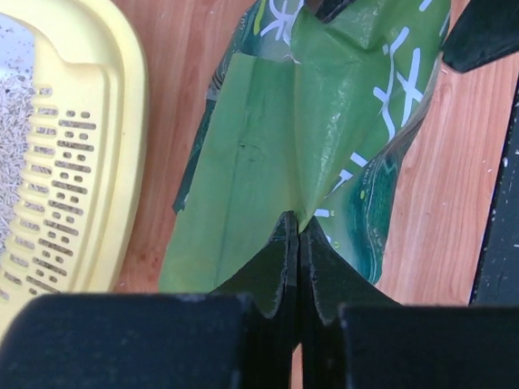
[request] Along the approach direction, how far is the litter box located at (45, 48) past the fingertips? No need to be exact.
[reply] Approx. 12 cm.
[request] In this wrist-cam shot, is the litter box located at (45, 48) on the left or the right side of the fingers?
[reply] Left.
